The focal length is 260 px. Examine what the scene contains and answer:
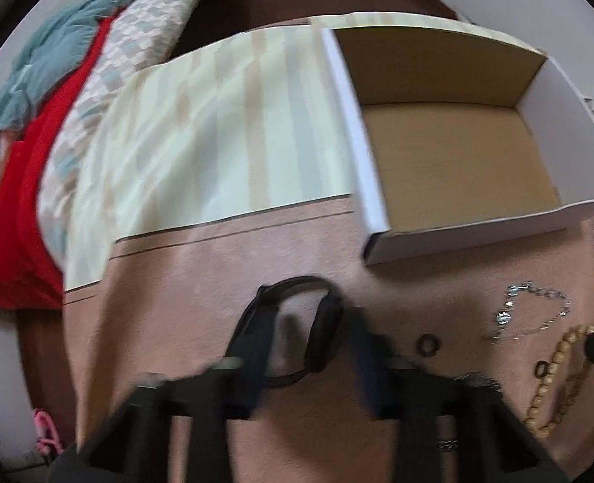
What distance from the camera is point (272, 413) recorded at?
129mm

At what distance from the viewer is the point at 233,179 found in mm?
168

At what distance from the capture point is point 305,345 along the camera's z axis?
137 mm

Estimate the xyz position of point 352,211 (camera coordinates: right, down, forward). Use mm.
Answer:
(33, -18, 150)

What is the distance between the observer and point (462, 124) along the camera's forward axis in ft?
0.489

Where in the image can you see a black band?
[324, 331]

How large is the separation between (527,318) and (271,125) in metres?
0.223

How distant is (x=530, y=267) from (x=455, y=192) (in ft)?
0.250

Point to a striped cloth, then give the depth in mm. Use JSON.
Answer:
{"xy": [225, 130], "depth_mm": 169}

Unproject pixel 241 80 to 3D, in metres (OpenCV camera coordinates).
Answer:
(-0.046, -0.130, 0.176)

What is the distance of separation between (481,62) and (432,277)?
156 millimetres

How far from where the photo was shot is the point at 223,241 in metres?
0.160

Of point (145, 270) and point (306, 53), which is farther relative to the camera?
point (306, 53)

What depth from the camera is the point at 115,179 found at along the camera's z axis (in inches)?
7.47

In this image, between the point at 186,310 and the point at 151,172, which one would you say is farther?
the point at 151,172

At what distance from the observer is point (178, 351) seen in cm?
14.8

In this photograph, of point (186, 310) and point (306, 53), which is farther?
point (306, 53)

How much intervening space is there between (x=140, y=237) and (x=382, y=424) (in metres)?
0.193

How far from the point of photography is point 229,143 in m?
0.170
